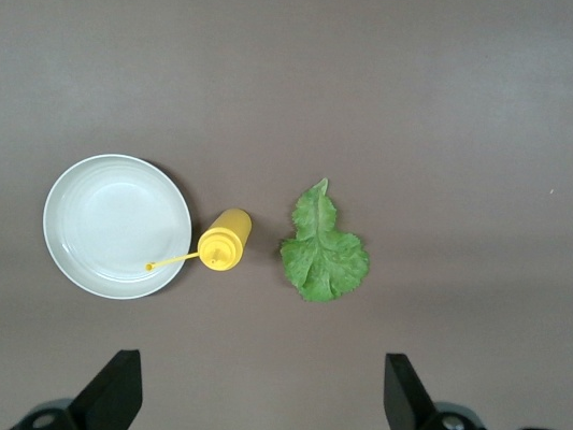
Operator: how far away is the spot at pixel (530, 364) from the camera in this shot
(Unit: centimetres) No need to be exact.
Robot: 61
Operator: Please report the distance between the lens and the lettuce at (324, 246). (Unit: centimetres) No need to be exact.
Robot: 57
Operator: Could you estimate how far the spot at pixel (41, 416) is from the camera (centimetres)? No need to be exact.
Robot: 11
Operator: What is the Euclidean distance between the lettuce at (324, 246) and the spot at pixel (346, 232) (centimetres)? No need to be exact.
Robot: 4
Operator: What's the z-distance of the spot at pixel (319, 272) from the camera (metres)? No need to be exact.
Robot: 0.57
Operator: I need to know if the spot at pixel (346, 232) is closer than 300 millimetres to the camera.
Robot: No.
